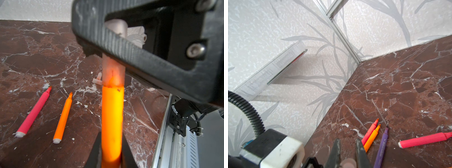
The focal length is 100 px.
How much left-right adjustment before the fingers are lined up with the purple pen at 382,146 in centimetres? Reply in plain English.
For the purple pen at 382,146: 10.4 centimetres to the right.
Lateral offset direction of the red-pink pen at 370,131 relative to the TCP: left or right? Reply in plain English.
I'm going with right.
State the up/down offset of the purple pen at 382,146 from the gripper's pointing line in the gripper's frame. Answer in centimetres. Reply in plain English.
A correction of 17.7 centimetres down.
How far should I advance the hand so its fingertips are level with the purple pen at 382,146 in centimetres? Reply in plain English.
11.2 centimetres in the pointing direction.
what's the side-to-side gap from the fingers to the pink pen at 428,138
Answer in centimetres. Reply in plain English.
My estimate is 19.2 centimetres to the right.
